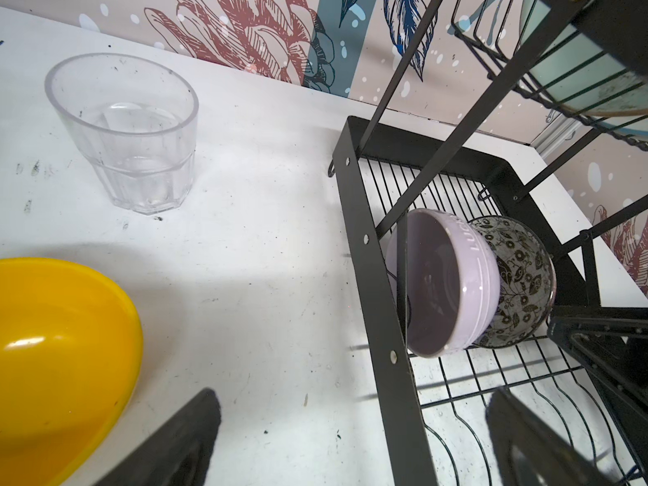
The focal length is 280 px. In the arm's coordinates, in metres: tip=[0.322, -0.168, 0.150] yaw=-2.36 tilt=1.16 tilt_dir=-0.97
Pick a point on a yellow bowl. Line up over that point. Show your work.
Yellow bowl: pixel (35, 355)
Going straight down, the gripper lands at: (274, 439)
Error right in the picture ≈ -0.151 m
Error up in the picture ≈ 0.038 m
Picture right, in the arm's axes = (cos(yaw), sin(yaw)) = (cos(-2.36), sin(-2.36)) = (-0.710, -0.704)
Picture up, in the arm's axes = (-sin(yaw), cos(yaw)) = (0.704, -0.710)
Move = error right × picture right + error up × picture up = -0.151 × (-0.710, -0.704) + 0.038 × (0.704, -0.710) = (0.134, 0.079) m
Goal = tip + move = (0.322, -0.168) + (0.134, 0.079) = (0.456, -0.089) m
Distance to move = √(0.134² + 0.079²) = 0.156 m
Lined up already (within 0.02 m)? 0.156 ≥ 0.02, so no
